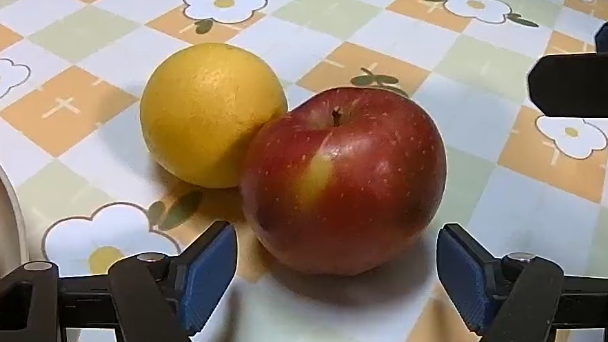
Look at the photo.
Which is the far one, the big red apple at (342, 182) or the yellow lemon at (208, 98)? the yellow lemon
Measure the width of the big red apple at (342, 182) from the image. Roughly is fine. 7 centimeters
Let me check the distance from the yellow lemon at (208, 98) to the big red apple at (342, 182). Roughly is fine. 6 centimeters
